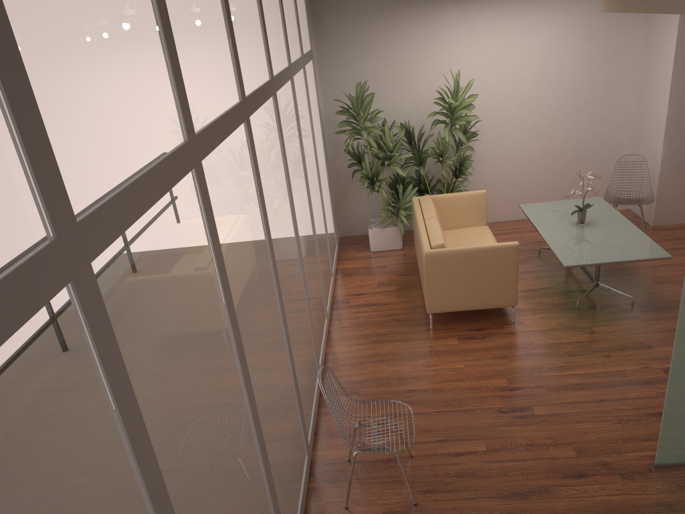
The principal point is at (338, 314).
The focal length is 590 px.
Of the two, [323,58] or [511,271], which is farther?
[323,58]

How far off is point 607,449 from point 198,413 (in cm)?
309

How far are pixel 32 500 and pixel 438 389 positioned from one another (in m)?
4.00

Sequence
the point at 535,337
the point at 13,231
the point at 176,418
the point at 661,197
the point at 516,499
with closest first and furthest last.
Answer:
the point at 13,231 → the point at 176,418 → the point at 516,499 → the point at 535,337 → the point at 661,197

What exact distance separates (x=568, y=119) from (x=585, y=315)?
317cm

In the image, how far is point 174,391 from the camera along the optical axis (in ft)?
6.02

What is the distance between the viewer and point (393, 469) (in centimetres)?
408

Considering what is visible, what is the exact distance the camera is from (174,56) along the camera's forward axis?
2077 millimetres

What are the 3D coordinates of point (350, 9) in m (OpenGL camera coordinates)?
(0.15, 3.63, -7.04)

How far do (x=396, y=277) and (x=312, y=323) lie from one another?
2268 mm

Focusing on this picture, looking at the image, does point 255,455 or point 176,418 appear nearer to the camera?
point 176,418

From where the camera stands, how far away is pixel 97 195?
145cm

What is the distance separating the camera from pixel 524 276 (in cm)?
652

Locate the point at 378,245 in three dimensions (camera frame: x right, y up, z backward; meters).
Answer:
(0.53, 0.89, -7.66)

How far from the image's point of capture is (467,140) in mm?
7297

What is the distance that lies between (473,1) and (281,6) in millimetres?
3306

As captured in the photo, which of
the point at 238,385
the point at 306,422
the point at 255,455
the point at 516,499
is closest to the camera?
the point at 238,385

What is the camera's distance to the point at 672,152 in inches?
273

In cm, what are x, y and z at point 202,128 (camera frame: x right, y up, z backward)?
(-54, 74, -235)

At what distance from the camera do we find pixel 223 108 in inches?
106

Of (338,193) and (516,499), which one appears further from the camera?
(338,193)

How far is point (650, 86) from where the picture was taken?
7083 millimetres

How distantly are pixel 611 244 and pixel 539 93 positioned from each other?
272cm
